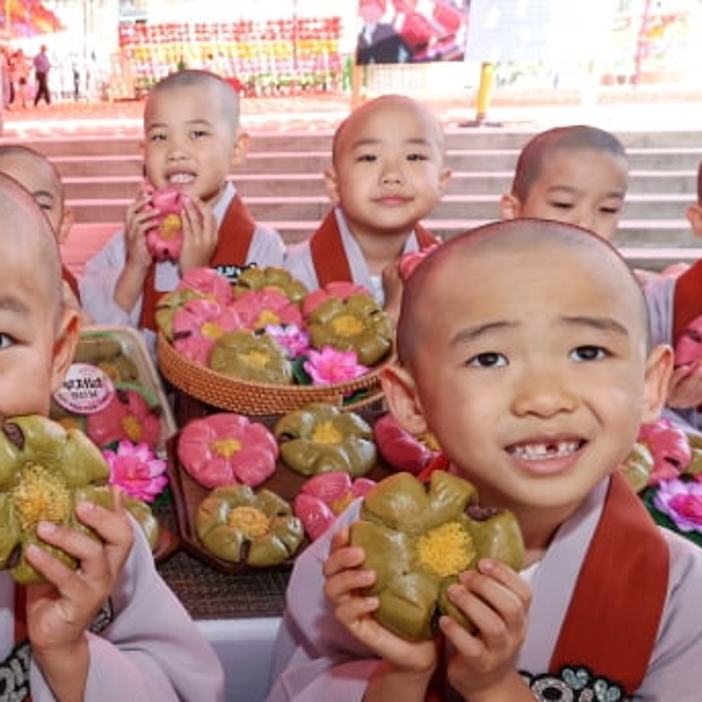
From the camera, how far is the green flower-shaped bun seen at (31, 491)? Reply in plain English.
In camera coordinates, the green flower-shaped bun seen at (31, 491) has a depth of 62.9 centimetres.
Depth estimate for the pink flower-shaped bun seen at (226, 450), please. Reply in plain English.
The camera sees the pink flower-shaped bun seen at (226, 450) at a depth of 102.7 centimetres.
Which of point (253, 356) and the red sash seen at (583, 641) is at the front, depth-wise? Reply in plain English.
Checking point (253, 356) against the red sash seen at (583, 641), the one with less depth is the red sash seen at (583, 641).
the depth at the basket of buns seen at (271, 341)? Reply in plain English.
In camera coordinates, the basket of buns seen at (271, 341) has a depth of 119.3 centimetres.
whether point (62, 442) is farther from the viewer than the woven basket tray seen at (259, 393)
no
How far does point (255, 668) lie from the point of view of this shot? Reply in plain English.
Along the camera's viewing axis, point (255, 668) is 89.5 centimetres out.
